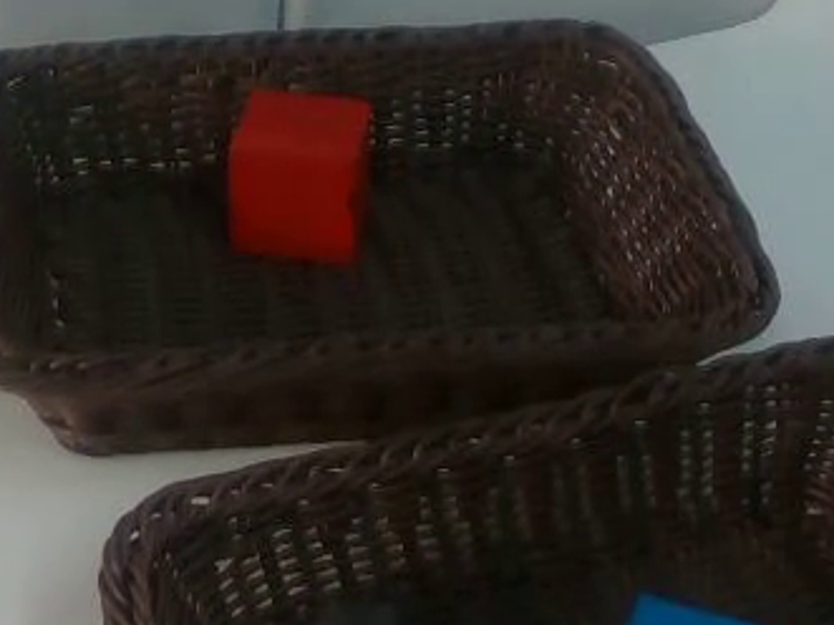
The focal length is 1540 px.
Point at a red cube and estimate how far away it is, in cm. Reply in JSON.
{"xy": [298, 147], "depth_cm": 59.2}
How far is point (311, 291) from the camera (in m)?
0.610
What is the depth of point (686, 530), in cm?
53.1
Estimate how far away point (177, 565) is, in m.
0.472
